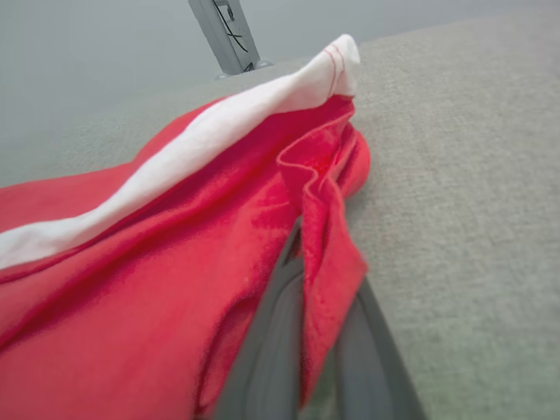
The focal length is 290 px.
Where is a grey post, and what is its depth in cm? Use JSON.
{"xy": [224, 29], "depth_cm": 49.9}
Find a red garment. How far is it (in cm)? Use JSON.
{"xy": [125, 280], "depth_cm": 11.1}
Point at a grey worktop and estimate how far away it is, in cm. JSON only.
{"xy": [533, 204], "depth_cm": 10.8}
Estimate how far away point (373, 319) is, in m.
0.065
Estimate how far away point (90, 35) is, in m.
0.466
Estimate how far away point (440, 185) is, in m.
0.121
